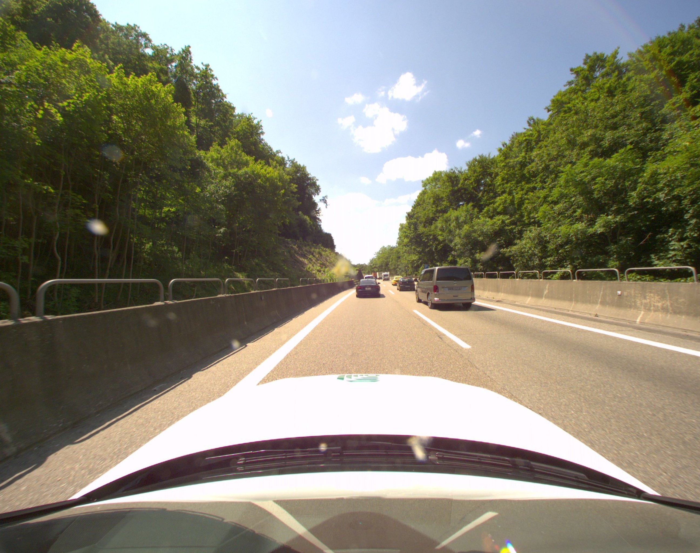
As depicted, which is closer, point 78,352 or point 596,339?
point 78,352

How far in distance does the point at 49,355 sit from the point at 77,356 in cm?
26

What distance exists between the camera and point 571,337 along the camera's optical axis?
6.16m

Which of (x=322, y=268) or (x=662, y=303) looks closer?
(x=662, y=303)

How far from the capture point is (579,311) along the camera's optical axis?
9495mm

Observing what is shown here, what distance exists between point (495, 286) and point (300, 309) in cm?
1182

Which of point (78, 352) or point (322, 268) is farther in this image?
point (322, 268)

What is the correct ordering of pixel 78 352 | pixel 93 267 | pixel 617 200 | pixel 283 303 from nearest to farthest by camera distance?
pixel 78 352 → pixel 283 303 → pixel 617 200 → pixel 93 267

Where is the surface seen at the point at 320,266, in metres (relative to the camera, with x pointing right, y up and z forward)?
(-8.13, 2.06, 62.59)

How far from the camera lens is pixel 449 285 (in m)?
11.0

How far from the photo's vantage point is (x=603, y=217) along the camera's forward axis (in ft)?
52.0

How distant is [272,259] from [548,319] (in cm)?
4047

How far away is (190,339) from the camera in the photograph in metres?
4.85

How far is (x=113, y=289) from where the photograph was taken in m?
22.6

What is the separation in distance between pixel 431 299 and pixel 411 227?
40485 mm

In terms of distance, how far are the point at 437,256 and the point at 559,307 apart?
35375 millimetres

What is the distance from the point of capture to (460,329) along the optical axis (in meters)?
7.28

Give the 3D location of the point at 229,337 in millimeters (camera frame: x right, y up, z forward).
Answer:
(-2909, -1445, 6078)

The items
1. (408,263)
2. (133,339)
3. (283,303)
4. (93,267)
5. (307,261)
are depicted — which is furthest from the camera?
(408,263)

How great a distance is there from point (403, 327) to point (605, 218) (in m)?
13.2

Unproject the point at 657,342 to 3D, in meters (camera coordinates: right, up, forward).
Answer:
(6.40, -1.41, 5.54)

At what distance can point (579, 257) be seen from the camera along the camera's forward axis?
15.4 m

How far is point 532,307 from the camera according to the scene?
450 inches
